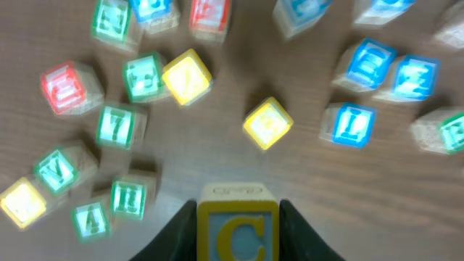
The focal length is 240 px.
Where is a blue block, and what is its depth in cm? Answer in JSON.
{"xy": [355, 120], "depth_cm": 20.0}
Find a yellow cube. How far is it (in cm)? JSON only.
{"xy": [187, 78], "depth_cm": 19.6}
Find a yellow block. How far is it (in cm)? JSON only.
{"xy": [23, 203], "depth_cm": 20.3}
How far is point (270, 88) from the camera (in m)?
0.228
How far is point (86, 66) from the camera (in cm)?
22.4
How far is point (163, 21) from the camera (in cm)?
20.2
